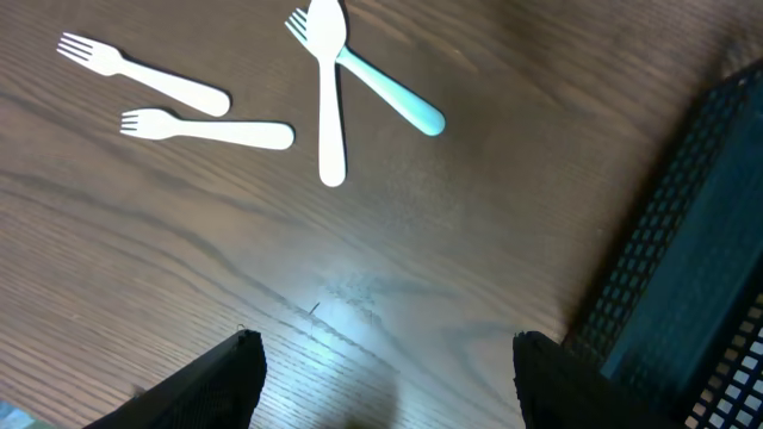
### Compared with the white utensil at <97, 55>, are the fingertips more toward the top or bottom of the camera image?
bottom

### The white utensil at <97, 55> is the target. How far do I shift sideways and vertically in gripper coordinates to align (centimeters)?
left by 26 cm / up by 5 cm

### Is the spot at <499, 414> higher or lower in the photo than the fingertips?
lower

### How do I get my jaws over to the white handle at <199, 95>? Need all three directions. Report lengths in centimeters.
left by 16 cm / up by 2 cm / forward by 28 cm

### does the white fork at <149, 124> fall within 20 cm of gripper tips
no

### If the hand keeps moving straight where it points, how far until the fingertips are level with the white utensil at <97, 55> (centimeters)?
30 cm

